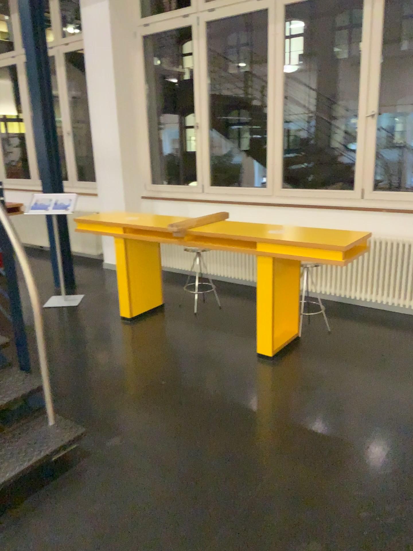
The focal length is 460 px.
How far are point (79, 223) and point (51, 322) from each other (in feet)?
3.17

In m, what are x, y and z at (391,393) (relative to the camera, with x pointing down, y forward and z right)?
(0.75, 2.75, 1.11)

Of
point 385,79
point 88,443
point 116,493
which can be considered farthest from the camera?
point 385,79

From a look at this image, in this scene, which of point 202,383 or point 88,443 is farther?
point 202,383

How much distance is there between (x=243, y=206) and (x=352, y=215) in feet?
3.70

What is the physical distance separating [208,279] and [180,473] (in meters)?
2.82

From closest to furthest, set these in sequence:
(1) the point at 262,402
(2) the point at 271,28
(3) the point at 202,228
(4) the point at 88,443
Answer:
1. (4) the point at 88,443
2. (1) the point at 262,402
3. (3) the point at 202,228
4. (2) the point at 271,28

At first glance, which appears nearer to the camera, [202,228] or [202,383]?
[202,383]

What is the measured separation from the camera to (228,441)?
2.38 metres

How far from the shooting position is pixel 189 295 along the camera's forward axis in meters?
4.66

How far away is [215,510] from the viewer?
76.2 inches

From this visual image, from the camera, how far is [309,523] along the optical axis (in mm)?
1847

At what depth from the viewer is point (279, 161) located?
4609 mm

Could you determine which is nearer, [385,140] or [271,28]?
[385,140]

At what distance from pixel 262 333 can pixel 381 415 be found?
3.21 feet

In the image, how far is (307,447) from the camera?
230cm

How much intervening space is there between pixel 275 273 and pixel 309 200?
1.48 meters

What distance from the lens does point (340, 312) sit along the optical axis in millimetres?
4035

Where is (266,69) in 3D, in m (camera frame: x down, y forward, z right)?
(-1.94, 4.43, 0.59)

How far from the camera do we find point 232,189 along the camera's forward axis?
490cm

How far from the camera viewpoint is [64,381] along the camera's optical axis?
3.02 m

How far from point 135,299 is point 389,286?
7.41ft

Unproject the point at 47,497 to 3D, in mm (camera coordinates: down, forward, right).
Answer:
(1010, 2033, -702)
